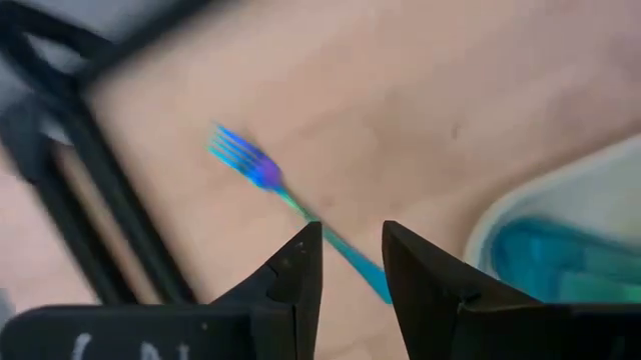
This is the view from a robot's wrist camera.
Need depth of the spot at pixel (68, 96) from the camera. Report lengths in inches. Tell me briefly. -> The estimated depth of the spot at pixel (68, 96) from the camera is 9.3 inches.
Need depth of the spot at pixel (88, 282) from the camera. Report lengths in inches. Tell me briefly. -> The estimated depth of the spot at pixel (88, 282) from the camera is 9.9 inches.
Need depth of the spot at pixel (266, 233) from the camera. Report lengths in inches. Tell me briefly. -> The estimated depth of the spot at pixel (266, 233) from the camera is 10.0 inches.
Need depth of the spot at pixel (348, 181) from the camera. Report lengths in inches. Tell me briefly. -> The estimated depth of the spot at pixel (348, 181) from the camera is 9.6 inches.
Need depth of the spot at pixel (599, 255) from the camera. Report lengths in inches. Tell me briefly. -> The estimated depth of the spot at pixel (599, 255) from the camera is 9.1 inches.
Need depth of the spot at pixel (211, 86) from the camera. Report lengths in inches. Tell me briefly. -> The estimated depth of the spot at pixel (211, 86) from the camera is 9.5 inches.
